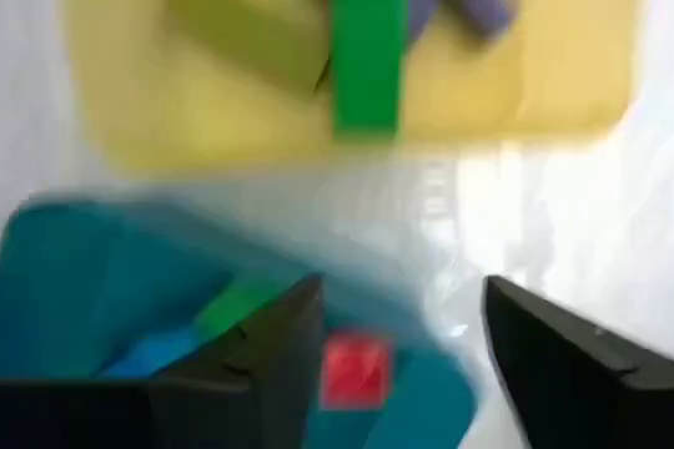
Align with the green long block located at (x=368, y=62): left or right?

left

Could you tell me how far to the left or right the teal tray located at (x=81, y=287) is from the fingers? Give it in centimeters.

15.0 cm left

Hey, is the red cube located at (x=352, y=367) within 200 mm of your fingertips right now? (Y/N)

Y

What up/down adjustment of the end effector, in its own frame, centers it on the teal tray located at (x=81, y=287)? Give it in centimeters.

4.1 cm down

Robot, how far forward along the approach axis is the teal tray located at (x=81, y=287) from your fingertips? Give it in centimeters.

about 7.6 cm

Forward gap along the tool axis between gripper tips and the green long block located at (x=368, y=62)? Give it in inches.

about 3.6 in

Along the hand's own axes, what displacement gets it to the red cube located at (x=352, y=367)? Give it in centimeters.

1.8 cm left / 7.1 cm down / 5.7 cm forward

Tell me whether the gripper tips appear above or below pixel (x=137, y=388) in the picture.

above

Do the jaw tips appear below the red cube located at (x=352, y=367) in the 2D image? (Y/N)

N

